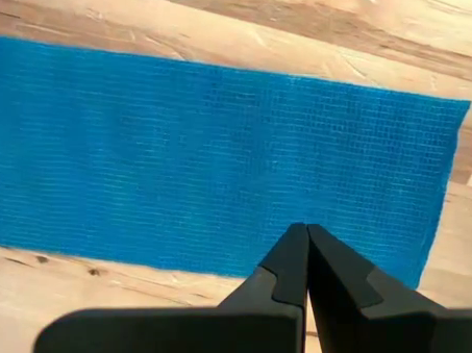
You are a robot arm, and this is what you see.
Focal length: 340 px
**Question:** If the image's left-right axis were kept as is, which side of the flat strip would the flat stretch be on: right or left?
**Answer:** left

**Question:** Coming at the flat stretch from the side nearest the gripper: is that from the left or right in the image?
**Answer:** right

